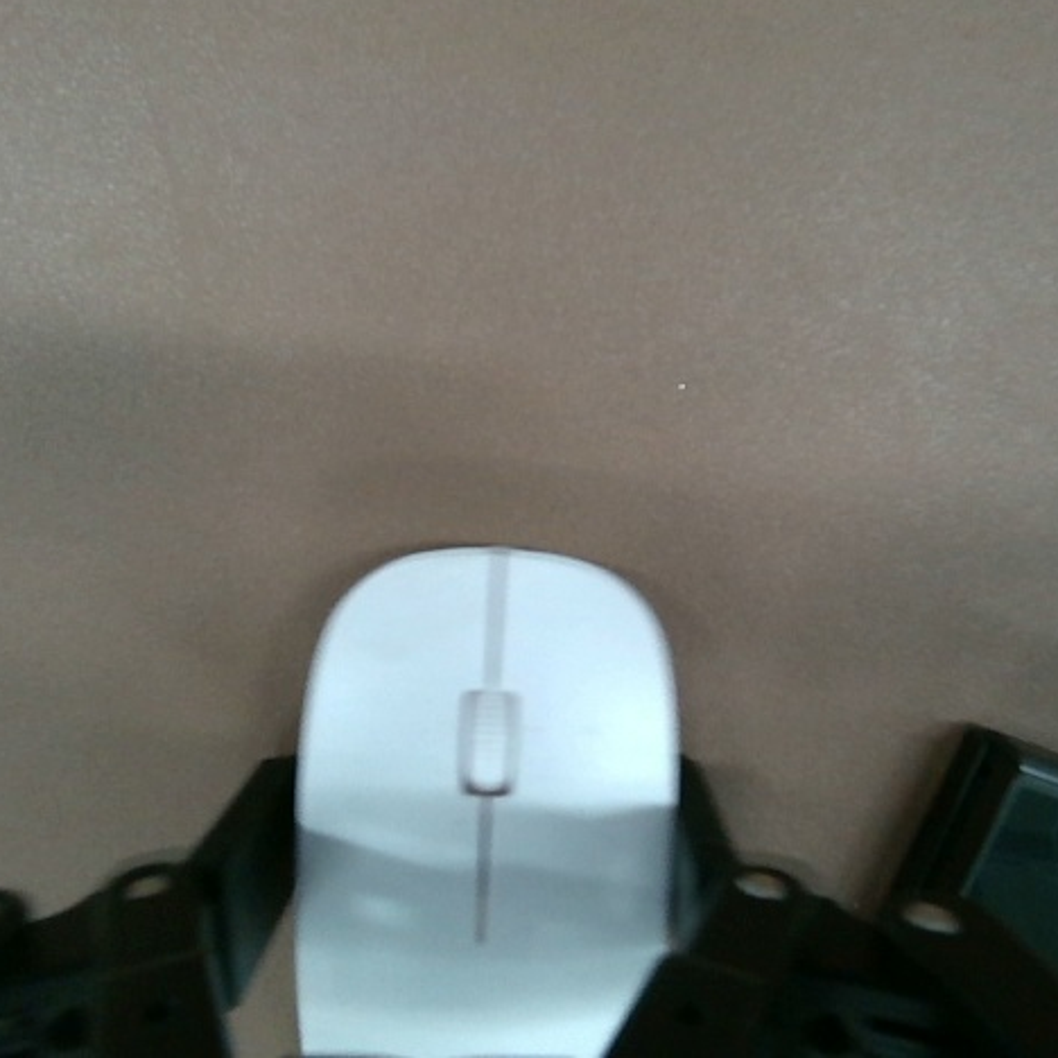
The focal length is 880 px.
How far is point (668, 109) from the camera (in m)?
0.131
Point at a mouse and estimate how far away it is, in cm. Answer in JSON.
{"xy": [491, 735], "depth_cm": 13.2}
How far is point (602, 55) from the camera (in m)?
0.131
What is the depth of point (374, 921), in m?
0.130
